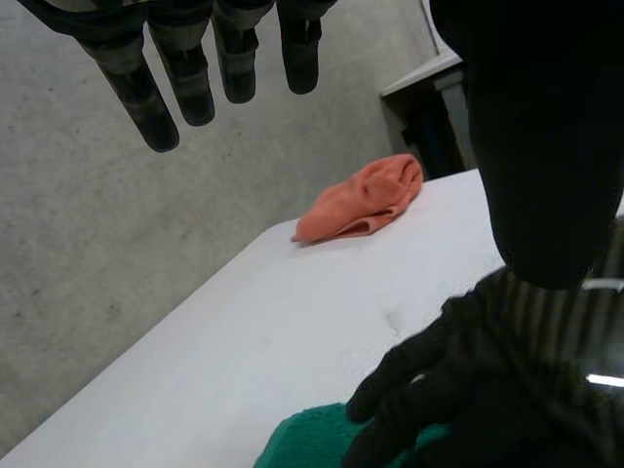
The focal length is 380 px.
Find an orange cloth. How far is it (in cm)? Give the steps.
Pixel: (361, 200)
Opposite edges: (297, 241), (422, 169)
Size in pixels = sqrt((422 - 297)^2 + (241 - 169)^2) = 144 px
True size: about 25.8 cm
Depth = focal length * true size / size in pixels = 380 * 25.8 / 144 = 68.1 cm
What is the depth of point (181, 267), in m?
0.791
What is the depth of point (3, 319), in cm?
55.0
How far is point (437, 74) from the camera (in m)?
1.611
